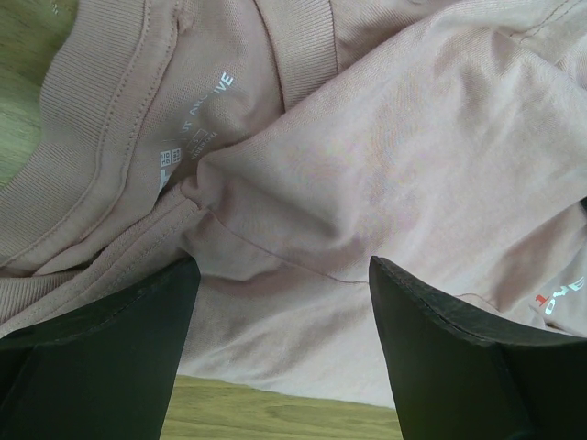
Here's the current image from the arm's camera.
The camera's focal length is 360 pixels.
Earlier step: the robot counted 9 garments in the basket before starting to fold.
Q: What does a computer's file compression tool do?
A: It makes files take up less storage space by encoding their data more compactly.
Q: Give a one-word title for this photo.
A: Laundry
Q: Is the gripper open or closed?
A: The gripper is open, with a wide gap between its two dark fingers.
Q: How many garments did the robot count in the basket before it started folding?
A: It counted 9 garments.
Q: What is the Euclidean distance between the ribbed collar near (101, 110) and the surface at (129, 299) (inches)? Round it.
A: 2
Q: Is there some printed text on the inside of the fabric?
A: Yes, there is pale printed text on the inside of the fabric.
